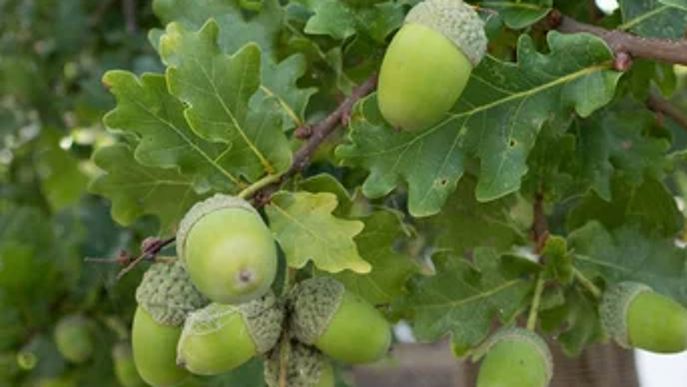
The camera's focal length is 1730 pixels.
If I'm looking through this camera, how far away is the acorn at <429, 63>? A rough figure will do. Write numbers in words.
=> thirty-four centimetres
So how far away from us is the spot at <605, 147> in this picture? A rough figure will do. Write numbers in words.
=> forty centimetres
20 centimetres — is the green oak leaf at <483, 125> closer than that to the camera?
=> no
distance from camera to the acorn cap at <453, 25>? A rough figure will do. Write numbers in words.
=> thirty-four centimetres
